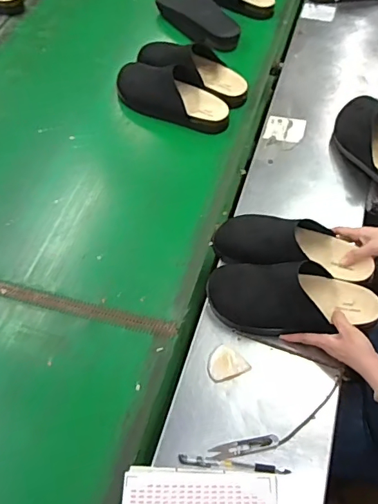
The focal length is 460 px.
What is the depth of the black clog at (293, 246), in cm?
80.6
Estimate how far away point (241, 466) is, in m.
0.653
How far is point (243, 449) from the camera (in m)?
0.672
